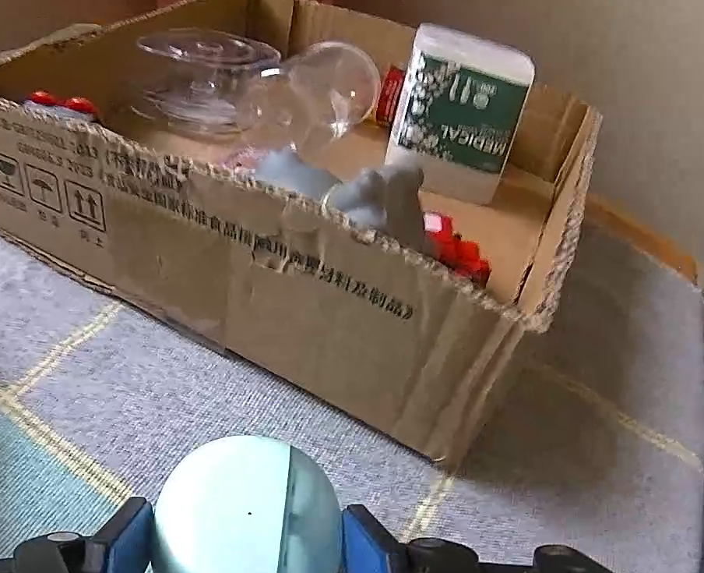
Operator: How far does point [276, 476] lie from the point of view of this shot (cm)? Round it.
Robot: 12
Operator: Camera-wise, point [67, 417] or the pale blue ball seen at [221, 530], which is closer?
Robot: pale blue ball seen at [221, 530]
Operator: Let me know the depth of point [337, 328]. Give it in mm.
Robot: 185
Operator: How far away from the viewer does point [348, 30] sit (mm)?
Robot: 375
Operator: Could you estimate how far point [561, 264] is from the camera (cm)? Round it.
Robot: 18
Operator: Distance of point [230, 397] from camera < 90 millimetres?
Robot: No.
